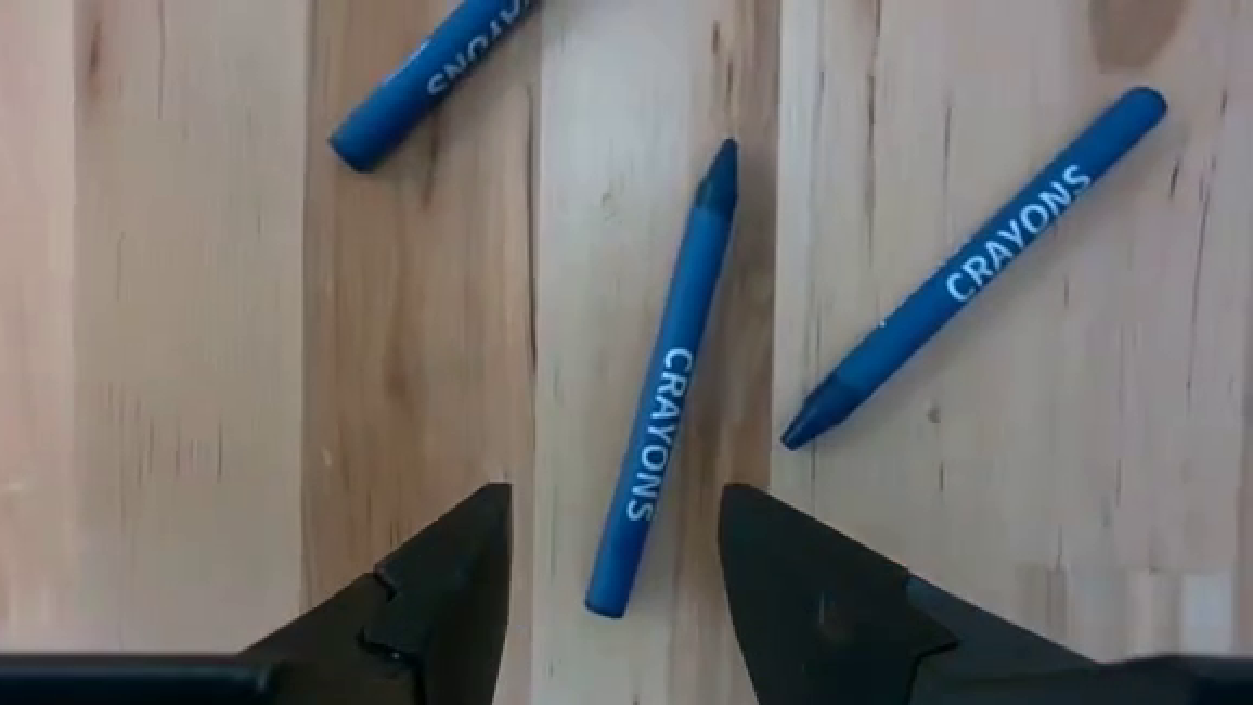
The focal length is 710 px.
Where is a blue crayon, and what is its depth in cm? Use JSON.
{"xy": [1111, 137], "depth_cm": 12.1}
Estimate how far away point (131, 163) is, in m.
0.130
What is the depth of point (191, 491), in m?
0.132
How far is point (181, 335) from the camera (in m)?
0.131
